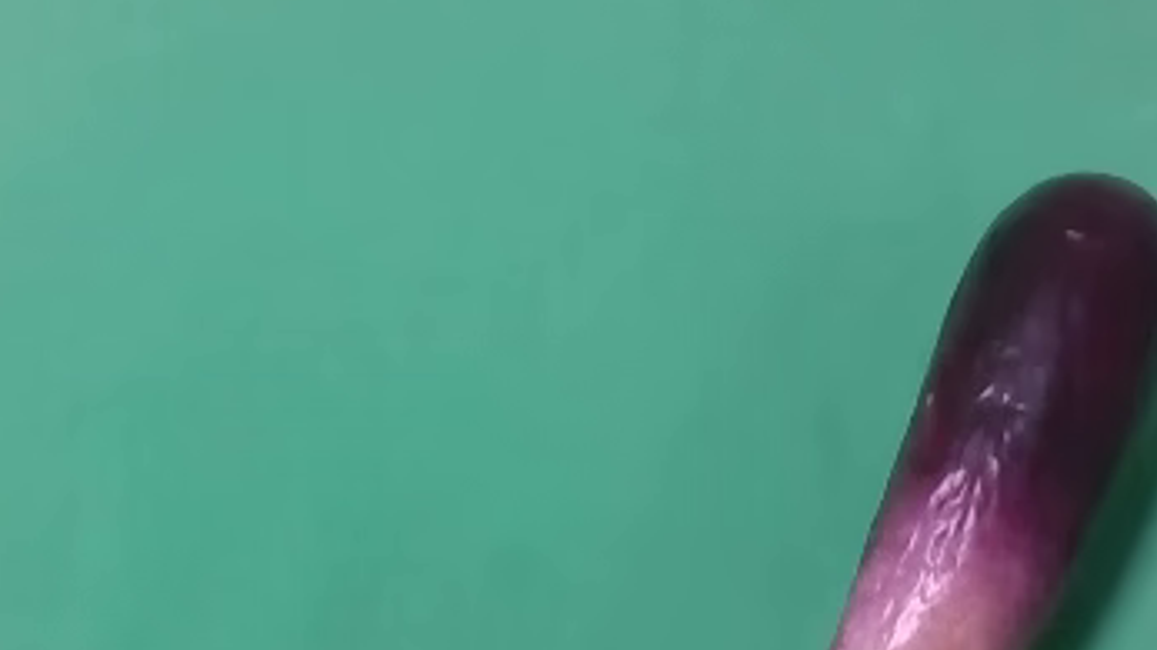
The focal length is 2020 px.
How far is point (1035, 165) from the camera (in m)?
0.445
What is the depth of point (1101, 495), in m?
0.369
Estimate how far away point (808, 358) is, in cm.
41.5
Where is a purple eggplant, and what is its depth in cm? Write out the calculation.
Position in the image: (975, 535)
Edge pixels: (870, 537), (1052, 613)
Apparent span = √((1052 - 870)² + (613 - 537)²) = 197 px
True span ≈ 3.4 cm
Depth = focal length · true span / apparent span = 2020 · 3.4 / 197 = 34.9 cm
